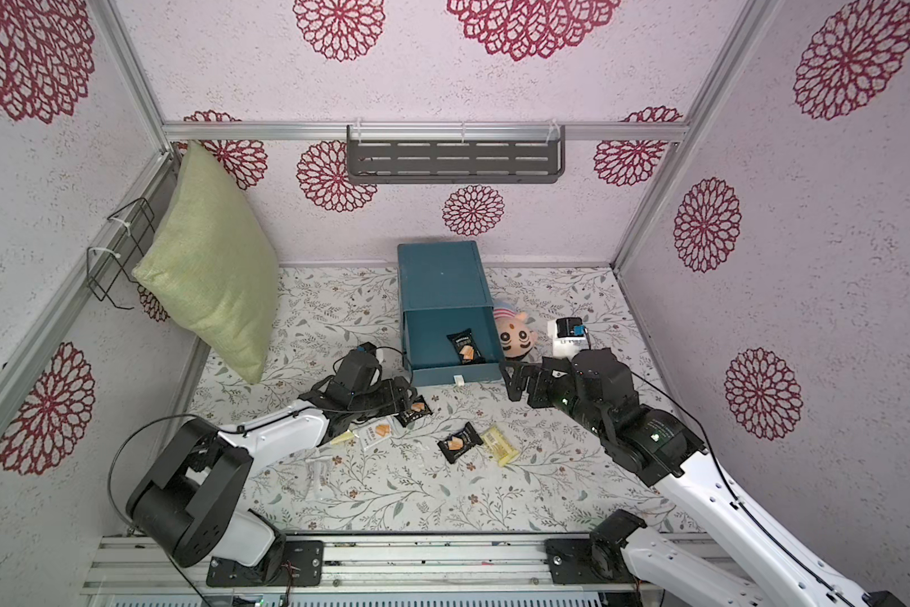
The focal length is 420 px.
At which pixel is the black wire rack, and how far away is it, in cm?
(111, 270), 77.0 cm
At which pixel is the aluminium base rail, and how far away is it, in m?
(499, 562), 0.772 m
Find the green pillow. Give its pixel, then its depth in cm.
(224, 290), 85.8 cm
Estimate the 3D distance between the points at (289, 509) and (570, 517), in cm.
54.5
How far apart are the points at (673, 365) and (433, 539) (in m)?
0.740
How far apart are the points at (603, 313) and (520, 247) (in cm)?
29.9
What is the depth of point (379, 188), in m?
1.094
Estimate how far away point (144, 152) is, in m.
0.928
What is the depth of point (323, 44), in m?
0.831
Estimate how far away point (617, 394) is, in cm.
52.4
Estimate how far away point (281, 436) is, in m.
0.545
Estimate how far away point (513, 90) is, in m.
0.909
